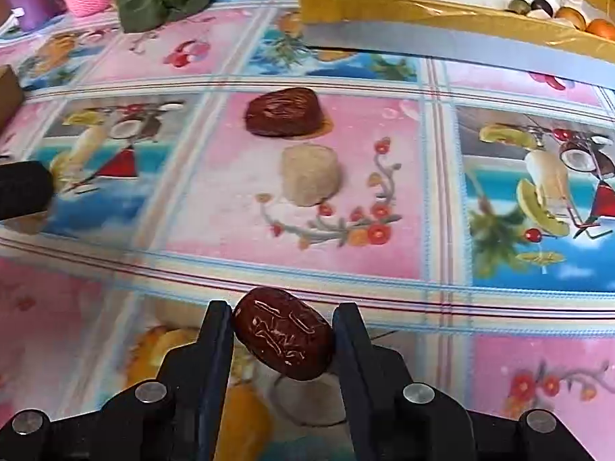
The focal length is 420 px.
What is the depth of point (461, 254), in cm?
17.4
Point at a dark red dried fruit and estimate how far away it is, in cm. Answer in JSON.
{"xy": [283, 331], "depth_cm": 11.3}
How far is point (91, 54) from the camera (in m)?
0.362
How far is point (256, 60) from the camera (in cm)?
29.9
